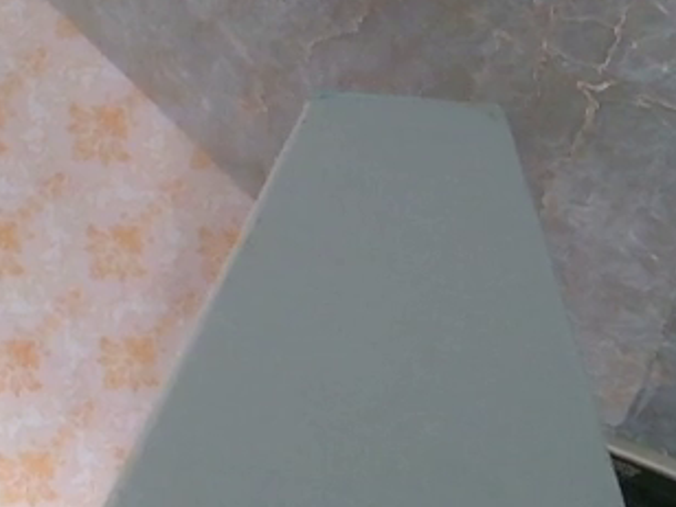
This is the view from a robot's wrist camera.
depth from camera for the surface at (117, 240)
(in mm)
approximately 702 millimeters
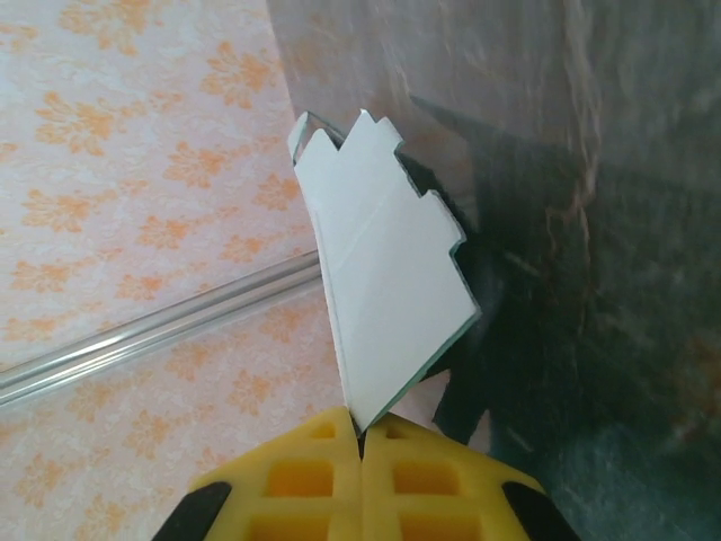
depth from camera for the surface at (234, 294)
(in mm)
approximately 568 millimeters
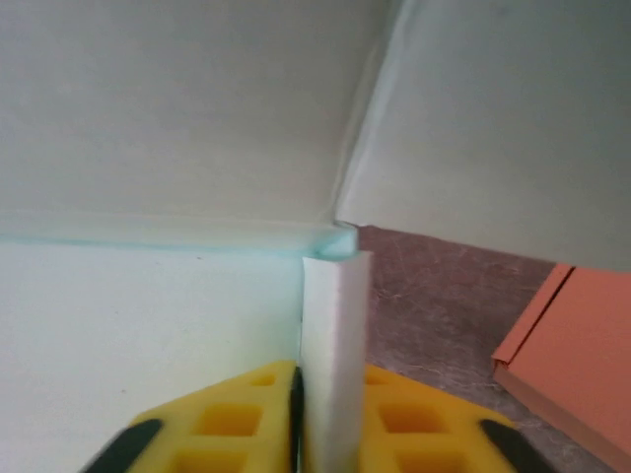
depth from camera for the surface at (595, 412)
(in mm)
approximately 150 millimeters
